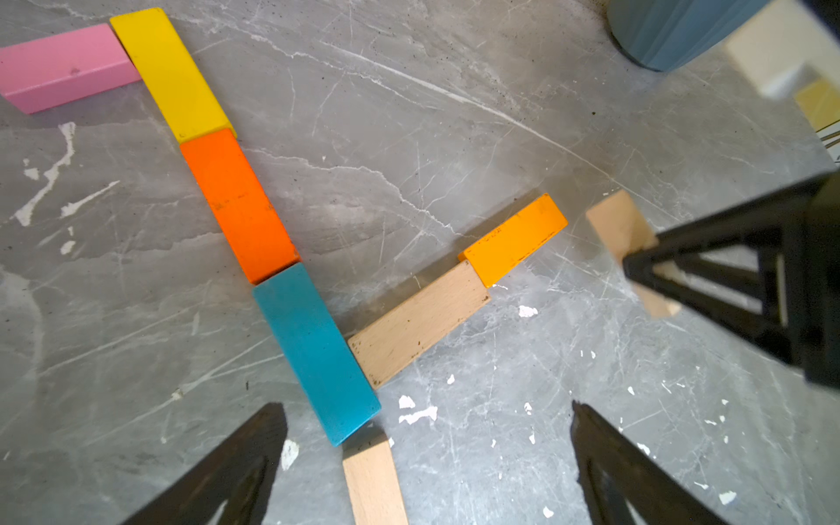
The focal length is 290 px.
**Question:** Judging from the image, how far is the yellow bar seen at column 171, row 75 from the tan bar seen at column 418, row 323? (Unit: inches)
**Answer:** 8.2

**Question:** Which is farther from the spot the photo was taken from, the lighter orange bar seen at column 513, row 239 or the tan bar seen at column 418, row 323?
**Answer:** lighter orange bar

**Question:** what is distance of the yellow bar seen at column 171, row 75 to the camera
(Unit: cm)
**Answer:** 17.9

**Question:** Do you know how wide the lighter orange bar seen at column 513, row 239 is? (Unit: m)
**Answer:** 0.028

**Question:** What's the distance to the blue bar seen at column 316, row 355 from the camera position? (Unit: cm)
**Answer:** 16.0

